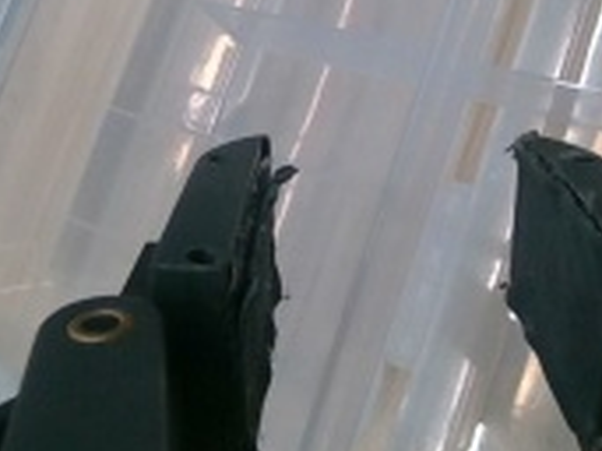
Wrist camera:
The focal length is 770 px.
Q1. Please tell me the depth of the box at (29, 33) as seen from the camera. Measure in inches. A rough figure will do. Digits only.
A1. 16

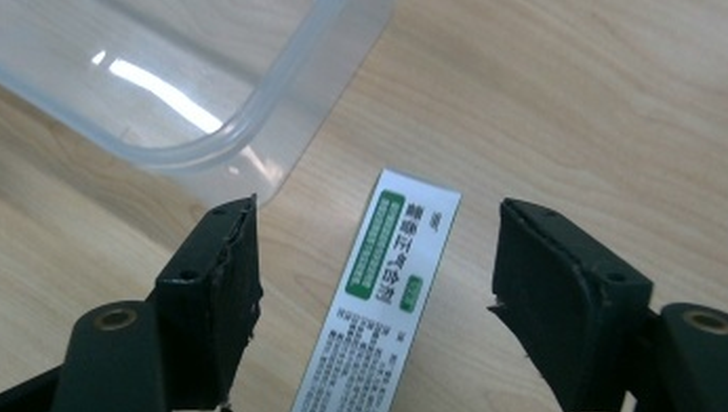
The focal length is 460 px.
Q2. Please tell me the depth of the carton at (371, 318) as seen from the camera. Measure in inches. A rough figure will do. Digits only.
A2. 6

